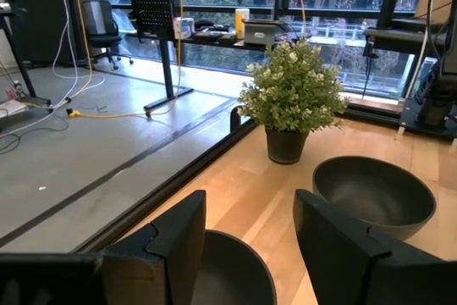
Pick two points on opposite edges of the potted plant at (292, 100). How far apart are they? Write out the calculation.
Actual size ≈ 15.2 cm
Edges: (260, 64), (318, 129)
Apparent size = √((318 - 260)² + (129 - 64)²) = 87 px
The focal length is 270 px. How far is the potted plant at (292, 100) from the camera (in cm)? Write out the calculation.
Distance from the camera = focal length × actual size / apparent size = 270 × 15.2 / 87 = 47.2 cm
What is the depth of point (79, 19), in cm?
369.9
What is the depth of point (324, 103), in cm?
45.7
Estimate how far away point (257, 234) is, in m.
0.407
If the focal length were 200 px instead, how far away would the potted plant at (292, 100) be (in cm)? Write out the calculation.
Distance from the camera = focal length × actual size / apparent size = 200 × 15.2 / 87 = 34.9 cm
